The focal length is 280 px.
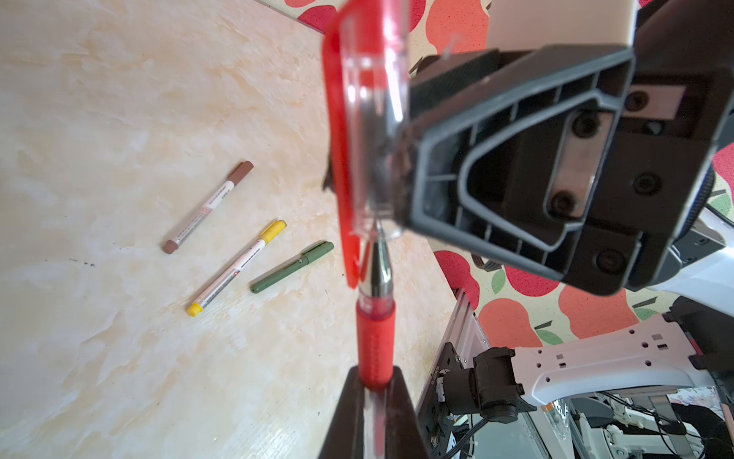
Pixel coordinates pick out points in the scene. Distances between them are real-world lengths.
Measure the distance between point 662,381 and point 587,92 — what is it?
406mm

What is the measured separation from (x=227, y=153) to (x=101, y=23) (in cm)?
16.0

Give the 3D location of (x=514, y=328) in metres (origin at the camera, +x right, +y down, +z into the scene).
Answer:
(0.388, 0.242, 0.745)

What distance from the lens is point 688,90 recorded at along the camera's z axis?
0.081 metres

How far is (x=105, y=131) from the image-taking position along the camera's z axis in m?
0.257

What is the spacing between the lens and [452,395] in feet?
1.575

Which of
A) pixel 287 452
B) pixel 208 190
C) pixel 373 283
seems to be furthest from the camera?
pixel 208 190

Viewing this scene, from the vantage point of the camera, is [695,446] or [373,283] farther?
[695,446]

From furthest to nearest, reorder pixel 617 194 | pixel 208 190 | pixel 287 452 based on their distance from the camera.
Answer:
pixel 208 190, pixel 287 452, pixel 617 194

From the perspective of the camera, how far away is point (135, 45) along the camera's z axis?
12.04 inches

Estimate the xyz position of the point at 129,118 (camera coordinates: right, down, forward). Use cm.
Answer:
(-23.0, -10.1, 27.6)

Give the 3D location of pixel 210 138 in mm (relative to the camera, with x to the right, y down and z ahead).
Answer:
(-185, -102, 338)

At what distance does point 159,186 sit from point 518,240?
12.43 inches

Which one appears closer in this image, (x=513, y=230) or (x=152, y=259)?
(x=513, y=230)

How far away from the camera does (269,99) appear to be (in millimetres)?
446

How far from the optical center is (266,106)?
0.433 metres

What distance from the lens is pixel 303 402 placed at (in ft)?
1.022

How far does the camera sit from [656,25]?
89mm

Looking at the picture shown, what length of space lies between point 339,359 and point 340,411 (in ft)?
1.037

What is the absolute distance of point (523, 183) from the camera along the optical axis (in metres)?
0.086

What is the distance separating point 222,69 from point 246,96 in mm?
41

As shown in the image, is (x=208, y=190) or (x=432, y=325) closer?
(x=208, y=190)

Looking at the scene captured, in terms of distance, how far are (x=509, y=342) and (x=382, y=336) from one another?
82.4 cm
